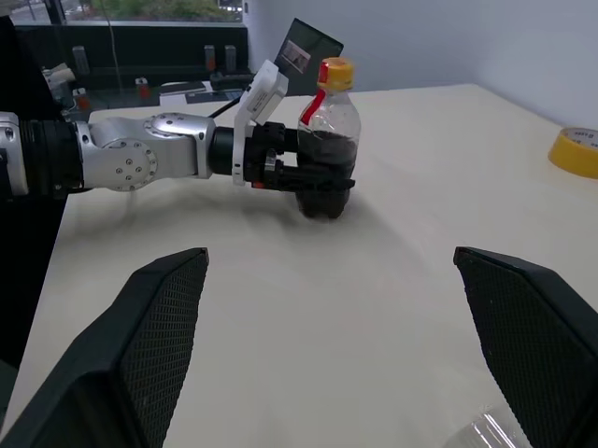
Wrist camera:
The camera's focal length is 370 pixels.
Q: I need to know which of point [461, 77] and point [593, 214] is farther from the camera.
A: Point [461, 77], I'd say.
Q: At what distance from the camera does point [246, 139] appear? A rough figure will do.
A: 351 mm, roughly.
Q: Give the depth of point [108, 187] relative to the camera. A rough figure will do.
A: About 336 mm from the camera.
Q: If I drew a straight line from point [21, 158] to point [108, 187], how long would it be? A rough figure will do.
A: Somewhere around 69 mm.
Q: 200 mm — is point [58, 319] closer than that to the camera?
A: no
